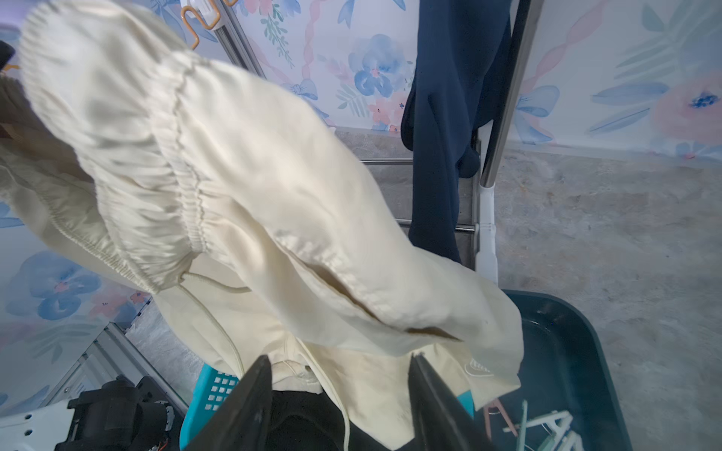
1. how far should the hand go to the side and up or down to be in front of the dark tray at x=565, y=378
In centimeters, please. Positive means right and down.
(+29.0, +23.0)
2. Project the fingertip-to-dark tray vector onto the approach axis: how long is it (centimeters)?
15.5
